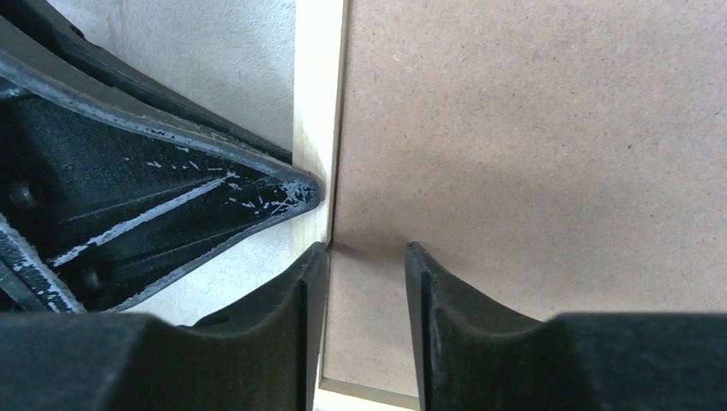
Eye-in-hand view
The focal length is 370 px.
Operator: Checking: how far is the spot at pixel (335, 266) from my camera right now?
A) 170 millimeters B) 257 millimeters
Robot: A
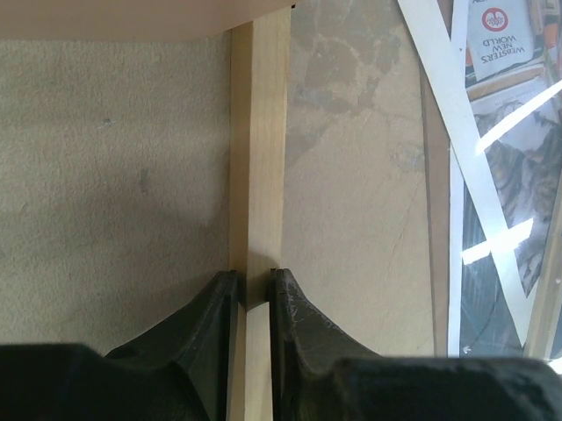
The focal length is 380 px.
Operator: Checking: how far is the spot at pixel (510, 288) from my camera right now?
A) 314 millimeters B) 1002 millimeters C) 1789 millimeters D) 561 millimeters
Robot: A
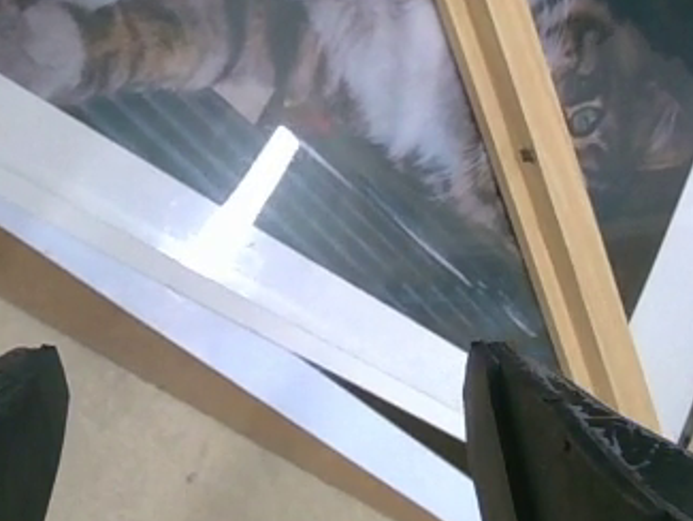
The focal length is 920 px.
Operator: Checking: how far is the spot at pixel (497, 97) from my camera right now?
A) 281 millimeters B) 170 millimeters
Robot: A
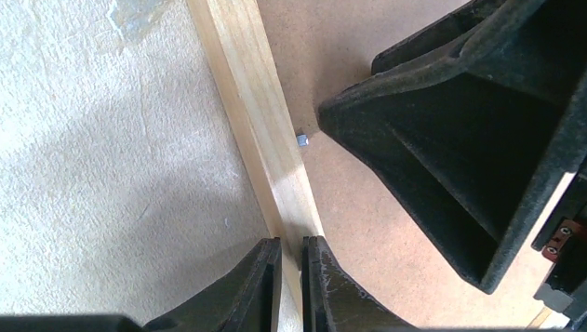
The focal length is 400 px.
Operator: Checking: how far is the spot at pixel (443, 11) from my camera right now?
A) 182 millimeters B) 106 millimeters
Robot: A
